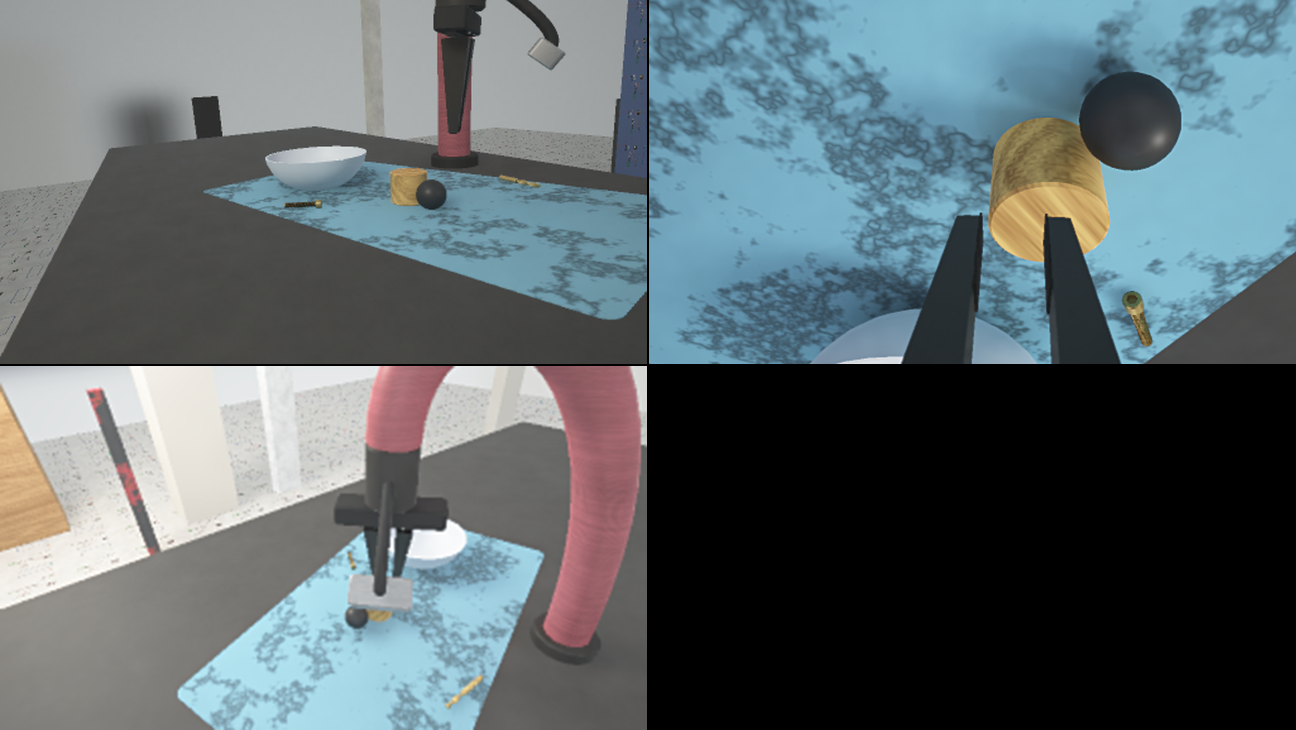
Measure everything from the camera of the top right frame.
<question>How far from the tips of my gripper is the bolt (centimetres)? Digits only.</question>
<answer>21</answer>
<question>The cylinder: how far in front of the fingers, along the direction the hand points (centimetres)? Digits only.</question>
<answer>5</answer>
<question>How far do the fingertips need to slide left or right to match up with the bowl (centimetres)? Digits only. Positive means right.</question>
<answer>-6</answer>
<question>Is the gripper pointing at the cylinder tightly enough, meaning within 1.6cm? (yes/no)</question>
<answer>No.</answer>
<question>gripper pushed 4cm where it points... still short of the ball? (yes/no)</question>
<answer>Yes.</answer>
